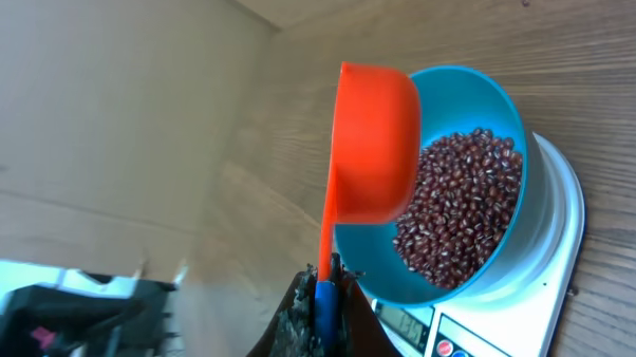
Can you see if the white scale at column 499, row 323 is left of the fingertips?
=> No.
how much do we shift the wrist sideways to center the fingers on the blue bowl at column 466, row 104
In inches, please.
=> Right 3.9 in.
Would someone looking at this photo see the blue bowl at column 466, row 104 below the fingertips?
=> No.
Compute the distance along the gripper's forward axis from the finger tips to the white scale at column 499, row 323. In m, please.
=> 0.098 m.
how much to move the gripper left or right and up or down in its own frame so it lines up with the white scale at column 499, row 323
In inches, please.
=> Right 4.5 in; down 5.0 in.
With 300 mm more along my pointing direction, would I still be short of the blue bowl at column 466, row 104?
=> No.
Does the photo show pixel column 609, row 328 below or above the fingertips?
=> Below.
